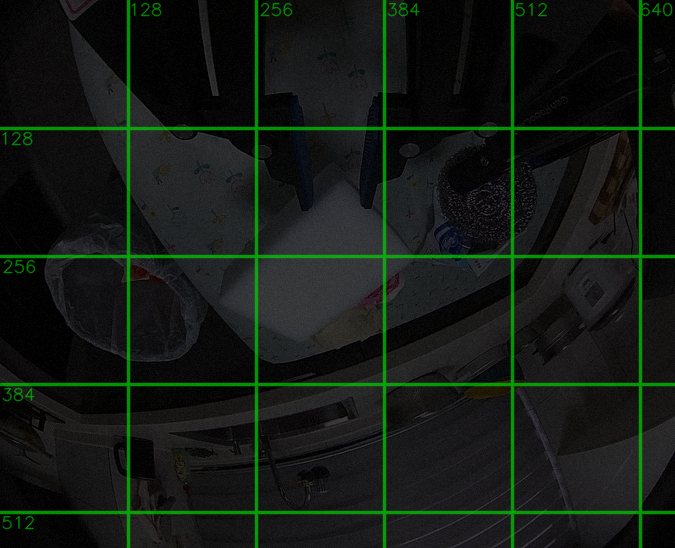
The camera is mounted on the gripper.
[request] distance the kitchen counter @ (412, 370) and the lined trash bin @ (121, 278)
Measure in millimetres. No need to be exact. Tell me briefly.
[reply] It's about 688 mm.
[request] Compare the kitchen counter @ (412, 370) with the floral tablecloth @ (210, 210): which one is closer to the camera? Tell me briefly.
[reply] Pretty sure it's the floral tablecloth.
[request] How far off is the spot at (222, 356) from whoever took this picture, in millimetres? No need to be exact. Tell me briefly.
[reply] Looks like 603 mm.
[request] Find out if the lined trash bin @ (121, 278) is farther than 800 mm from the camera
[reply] No
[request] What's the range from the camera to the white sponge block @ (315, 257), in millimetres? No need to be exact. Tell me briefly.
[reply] Maybe 134 mm.
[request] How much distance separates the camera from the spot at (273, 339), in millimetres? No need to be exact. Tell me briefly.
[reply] It's about 418 mm away.
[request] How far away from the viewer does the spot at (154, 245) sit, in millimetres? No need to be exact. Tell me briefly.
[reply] 242 mm, roughly.
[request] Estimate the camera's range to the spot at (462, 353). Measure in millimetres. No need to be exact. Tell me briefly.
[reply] 676 mm or so.
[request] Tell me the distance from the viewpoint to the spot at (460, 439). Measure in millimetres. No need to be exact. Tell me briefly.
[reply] The depth is 837 mm.
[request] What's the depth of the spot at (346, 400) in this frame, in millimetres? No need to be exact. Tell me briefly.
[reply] Roughly 628 mm.
